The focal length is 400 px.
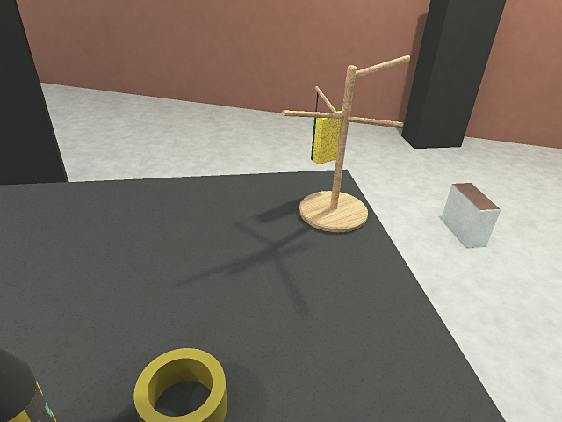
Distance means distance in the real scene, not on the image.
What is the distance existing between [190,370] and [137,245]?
0.321 metres

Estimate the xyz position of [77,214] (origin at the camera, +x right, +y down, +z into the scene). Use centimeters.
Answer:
(-42.9, 0.6, 84.7)

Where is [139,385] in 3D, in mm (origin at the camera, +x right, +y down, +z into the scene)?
(-168, 207, 477)

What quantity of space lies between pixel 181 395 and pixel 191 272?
0.232 m

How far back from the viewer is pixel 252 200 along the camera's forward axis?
919 millimetres

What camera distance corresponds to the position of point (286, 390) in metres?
0.532

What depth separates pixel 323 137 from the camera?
0.852 meters

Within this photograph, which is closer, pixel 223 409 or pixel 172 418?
pixel 172 418

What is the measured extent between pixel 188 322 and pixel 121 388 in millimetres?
130

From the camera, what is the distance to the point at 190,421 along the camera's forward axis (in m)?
0.444

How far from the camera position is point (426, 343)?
60.5 centimetres

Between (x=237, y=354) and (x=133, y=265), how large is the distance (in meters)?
0.270

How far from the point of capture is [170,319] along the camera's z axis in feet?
2.043

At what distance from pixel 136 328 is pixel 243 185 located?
17.81 inches

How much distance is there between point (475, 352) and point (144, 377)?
4.531ft

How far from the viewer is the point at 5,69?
5.775 ft

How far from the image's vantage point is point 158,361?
50.5 cm

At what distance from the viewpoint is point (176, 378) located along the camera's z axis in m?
0.529

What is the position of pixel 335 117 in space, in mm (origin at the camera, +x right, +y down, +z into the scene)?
(99, -172, 746)
